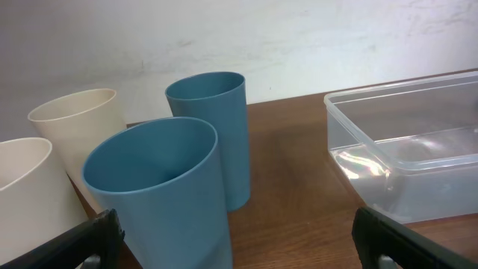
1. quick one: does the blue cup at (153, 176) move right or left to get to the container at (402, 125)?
Right.
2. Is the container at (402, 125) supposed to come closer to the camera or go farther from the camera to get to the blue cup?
Closer.
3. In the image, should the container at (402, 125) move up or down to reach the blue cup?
Down.
